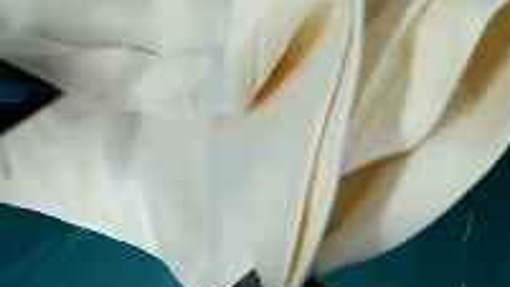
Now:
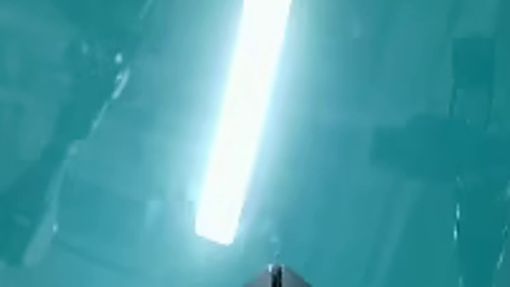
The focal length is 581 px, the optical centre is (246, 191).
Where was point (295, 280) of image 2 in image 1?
on the gripper
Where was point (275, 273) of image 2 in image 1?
on the gripper
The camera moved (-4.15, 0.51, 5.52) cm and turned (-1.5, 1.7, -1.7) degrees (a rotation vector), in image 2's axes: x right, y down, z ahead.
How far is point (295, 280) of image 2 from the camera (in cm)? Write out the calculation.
In image 1: it moves with the camera, so can't triangulate
Depth ≈ 15.3 cm
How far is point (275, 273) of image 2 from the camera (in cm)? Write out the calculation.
In image 1: it moves with the camera, so can't triangulate
Depth ≈ 16.1 cm
